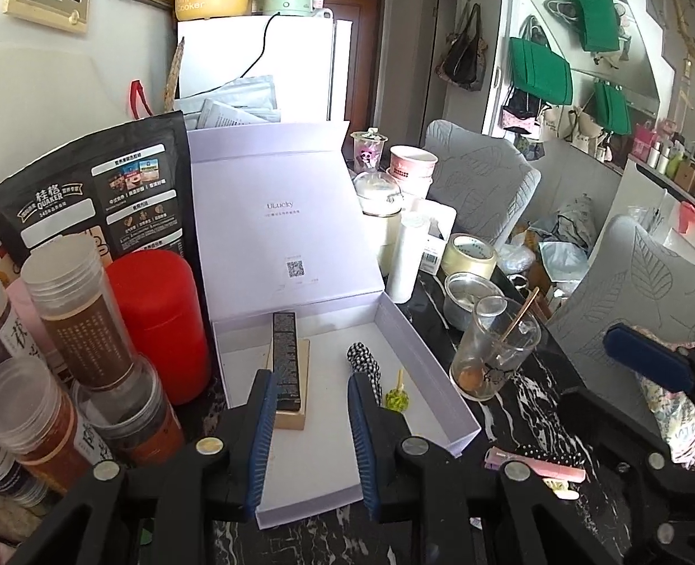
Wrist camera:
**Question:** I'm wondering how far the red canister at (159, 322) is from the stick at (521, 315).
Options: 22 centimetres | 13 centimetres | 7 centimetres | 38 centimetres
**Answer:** 38 centimetres

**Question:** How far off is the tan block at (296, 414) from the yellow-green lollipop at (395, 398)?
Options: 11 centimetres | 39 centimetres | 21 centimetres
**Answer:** 11 centimetres

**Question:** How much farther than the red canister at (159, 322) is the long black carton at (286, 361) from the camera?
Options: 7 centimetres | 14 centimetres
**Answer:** 7 centimetres

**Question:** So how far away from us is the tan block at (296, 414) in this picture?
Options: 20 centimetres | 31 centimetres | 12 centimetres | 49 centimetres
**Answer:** 31 centimetres

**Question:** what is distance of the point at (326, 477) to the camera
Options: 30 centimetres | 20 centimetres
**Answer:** 30 centimetres

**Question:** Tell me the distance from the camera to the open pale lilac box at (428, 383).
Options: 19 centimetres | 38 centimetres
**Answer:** 38 centimetres

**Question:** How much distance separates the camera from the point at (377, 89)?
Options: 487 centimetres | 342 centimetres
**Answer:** 342 centimetres

